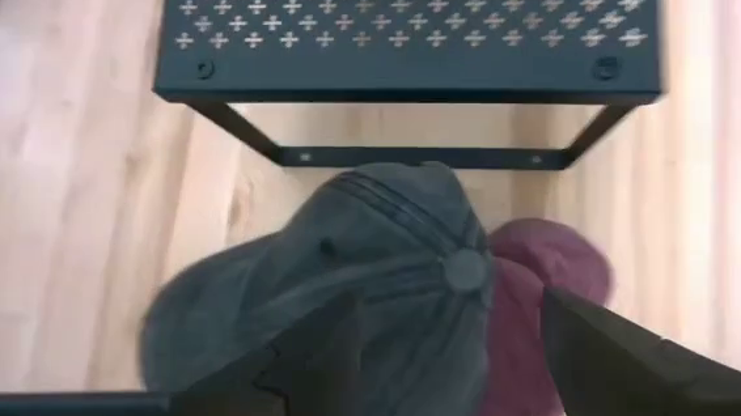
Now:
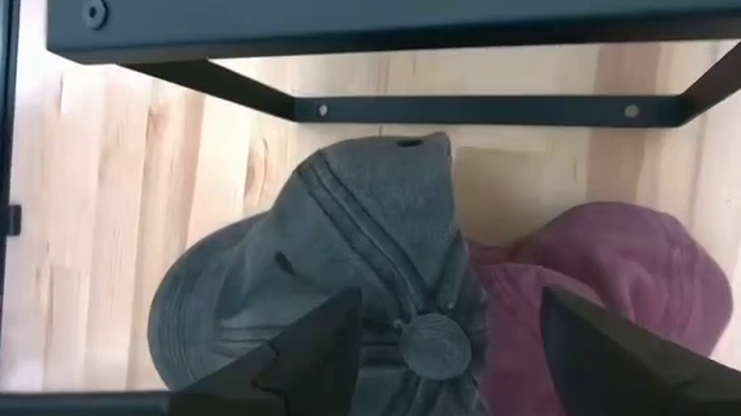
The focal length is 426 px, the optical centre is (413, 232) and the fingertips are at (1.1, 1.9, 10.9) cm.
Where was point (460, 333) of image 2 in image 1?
[480, 259]
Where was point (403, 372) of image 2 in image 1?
[442, 292]
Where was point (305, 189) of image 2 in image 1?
[345, 193]
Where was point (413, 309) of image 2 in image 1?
[447, 250]
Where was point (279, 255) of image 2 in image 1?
[324, 241]
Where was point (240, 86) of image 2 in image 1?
[247, 132]
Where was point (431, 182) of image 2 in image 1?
[446, 182]
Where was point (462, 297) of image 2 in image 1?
[479, 242]
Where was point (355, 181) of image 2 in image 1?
[393, 183]
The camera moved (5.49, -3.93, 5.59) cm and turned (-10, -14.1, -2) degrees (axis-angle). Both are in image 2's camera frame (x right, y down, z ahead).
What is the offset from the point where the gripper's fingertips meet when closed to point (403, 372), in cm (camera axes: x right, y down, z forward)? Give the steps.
Match in image 1: (442, 292)
Lens distortion: small
Corrected for the turn = (442, 292) rotated by (10, 14.1, 2) degrees = (550, 221)
Shift in y = 221 − 372 = -151 px
Pixels from centre = 221 − 232 = -11 px
Depth = (focal length × move down − pixels from centre × move ahead) / shift = (426 × (-3.93) − (-11) × 5.59) / (-151) = (-1674.18 − (-61.49)) / (-151) = -1612.69 / (-151) = 10.7 cm
Right of the camera = (x − centre x) × depth / focal length = (403 − 413) × 10.7 / 426 = -0.3 cm
Down from the camera = (y − centre y) × depth / focal length = (372 − 232) × 10.7 / 426 = 3.5 cm
From the fingertips = (right, down, depth) − fingertips = (-0.3, 3.5, 10.7) − (1.1, 1.9, 10.9) = (-1.4, 1.6, -0.2) cm
Between the fingers? maybe
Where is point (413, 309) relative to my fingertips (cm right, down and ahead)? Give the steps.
Match in image 1: (447, 250)
Lens distortion: small
Corrected for the turn = (447, 250) rotated by (10, 14.1, 2) degrees = (559, 177)
Shift in x = 559 − 413 = 146 px
Pixels from centre = 559 − 413 = 146 px
Depth = (focal length × move right − pixels from centre × move ahead) / shift = (426 × 5.49 − 146 × 5.59) / 146 = (2338.74 − 816.14) / 146 = 1522.6 / 146 = 10.4 cm
Right of the camera = (x − centre x) × depth / focal length = (413 − 413) × 10.4 / 426 = 0.0 cm
Down from the camera = (y − centre y) × depth / focal length = (309 − 232) × 10.4 / 426 = 1.9 cm
From the fingertips = (right, down, depth) − fingertips = (0.0, 1.9, 10.4) − (1.1, 1.9, 10.9) = (-1.1, 0.0, -0.5) cm
Between the fingers? yes
